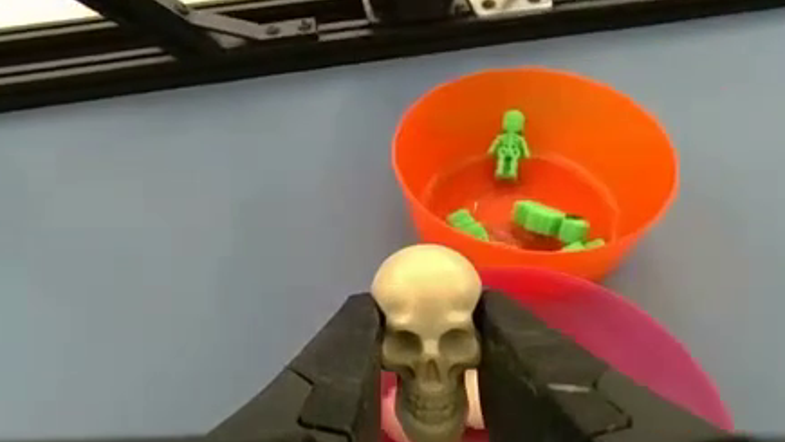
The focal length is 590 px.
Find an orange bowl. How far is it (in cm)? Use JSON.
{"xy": [600, 168], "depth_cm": 28.1}
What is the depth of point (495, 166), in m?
0.293
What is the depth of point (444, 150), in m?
0.288
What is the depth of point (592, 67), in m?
0.362
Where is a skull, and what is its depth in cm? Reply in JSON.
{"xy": [428, 282], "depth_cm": 9.7}
